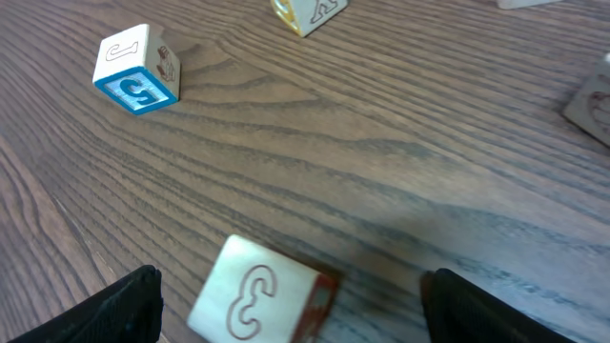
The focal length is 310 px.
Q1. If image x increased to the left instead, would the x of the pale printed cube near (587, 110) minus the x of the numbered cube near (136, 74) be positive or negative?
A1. negative

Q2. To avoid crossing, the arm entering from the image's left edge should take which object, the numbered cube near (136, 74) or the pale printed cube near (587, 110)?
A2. the numbered cube

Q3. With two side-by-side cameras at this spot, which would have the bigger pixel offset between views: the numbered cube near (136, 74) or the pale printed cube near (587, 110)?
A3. the pale printed cube

